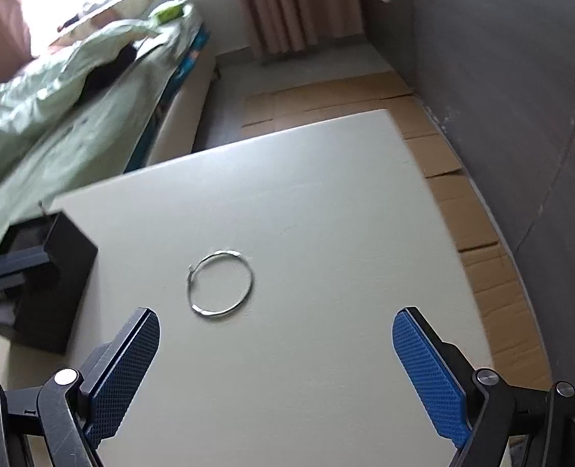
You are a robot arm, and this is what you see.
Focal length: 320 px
From where the picture was taken, the spot at (293, 348) is about 173 mm away.
From the viewpoint of this photo, the spot at (444, 262) is 178 mm away.
Measured from the camera, the spot at (65, 100) is 576 mm away.
The spot at (430, 195) has a depth from the camera of 211 mm.
